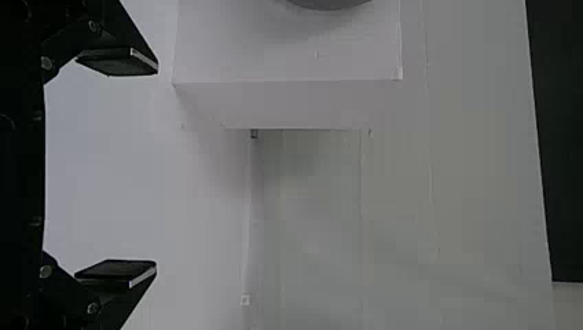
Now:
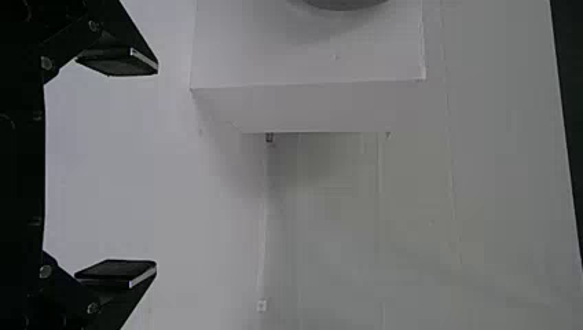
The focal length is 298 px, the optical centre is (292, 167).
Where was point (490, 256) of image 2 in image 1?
[465, 249]
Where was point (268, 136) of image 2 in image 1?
[253, 132]
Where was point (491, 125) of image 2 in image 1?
[469, 124]
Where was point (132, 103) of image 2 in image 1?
[113, 98]
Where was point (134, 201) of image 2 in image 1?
[115, 195]
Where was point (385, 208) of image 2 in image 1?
[367, 203]
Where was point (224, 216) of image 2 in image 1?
[208, 211]
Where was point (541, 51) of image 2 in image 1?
[516, 53]
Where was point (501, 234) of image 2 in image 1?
[476, 228]
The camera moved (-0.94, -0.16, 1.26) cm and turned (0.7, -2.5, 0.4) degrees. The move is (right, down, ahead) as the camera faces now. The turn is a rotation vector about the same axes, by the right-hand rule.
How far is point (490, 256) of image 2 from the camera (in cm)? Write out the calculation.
In image 1: (465, 249)
Lens distortion: small
With the camera's turn undone = (465, 249) rotated by (-0.7, 2.5, -0.4) degrees = (484, 254)
Shift in x = 484 - 490 = -6 px, too small to triangulate
Depth by eye ≈ 90.1 cm
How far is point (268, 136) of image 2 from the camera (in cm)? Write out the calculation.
In image 1: (253, 132)
Lens distortion: small
With the camera's turn undone = (253, 132) rotated by (-0.7, 2.5, -0.4) degrees = (266, 136)
Shift in x = 266 - 268 = -2 px, too small to triangulate
Depth by eye ≈ 104.1 cm
